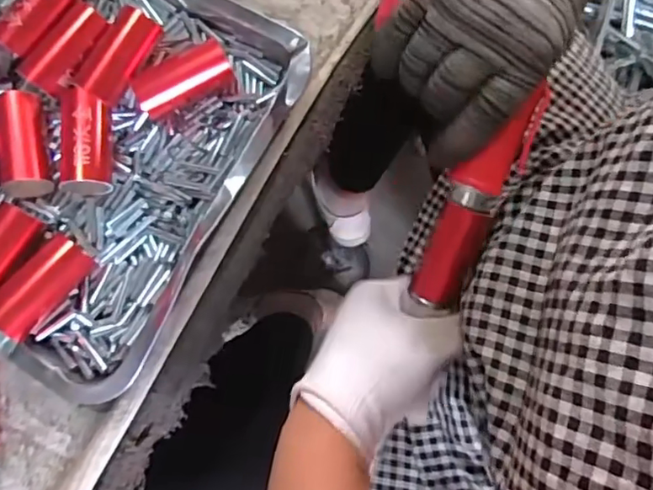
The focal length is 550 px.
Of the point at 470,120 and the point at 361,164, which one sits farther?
the point at 361,164

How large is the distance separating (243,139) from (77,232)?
120 millimetres

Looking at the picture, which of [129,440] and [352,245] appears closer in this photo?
[129,440]

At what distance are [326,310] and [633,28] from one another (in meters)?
0.626

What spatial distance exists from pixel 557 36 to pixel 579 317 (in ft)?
0.467

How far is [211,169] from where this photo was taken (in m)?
0.355

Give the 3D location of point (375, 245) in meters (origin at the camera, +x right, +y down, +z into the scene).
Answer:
(0.085, -0.001, 0.957)

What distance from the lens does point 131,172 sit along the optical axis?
1.193 ft

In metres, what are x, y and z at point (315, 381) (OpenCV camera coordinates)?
(-0.006, 0.074, 0.310)

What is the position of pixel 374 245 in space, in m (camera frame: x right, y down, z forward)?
(0.084, -0.001, 0.957)

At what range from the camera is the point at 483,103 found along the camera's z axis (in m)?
0.283

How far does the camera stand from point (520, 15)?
0.265 meters

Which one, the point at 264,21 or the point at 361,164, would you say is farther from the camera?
the point at 361,164

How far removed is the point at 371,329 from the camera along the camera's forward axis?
320mm

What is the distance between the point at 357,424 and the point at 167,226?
0.549 ft

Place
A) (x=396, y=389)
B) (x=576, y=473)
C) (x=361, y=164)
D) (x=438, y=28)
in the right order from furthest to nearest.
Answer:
(x=361, y=164) → (x=396, y=389) → (x=438, y=28) → (x=576, y=473)

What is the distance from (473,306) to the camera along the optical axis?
30.9 centimetres

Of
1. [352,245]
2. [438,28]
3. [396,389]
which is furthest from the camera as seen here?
[352,245]

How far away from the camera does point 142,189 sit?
361 millimetres

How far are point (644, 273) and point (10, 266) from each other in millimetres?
328

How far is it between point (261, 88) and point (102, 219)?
0.436 ft

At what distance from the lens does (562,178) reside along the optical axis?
29.8 cm

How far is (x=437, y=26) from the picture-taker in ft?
0.914
